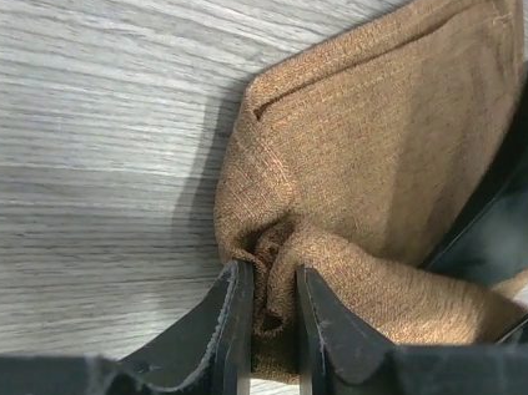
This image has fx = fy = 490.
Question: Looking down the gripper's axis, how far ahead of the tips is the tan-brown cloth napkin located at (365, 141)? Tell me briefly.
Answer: Still 0.065 metres.

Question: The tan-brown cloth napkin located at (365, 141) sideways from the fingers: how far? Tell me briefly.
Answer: Approximately 0.036 metres right.

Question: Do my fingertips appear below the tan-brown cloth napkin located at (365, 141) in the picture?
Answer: Yes.

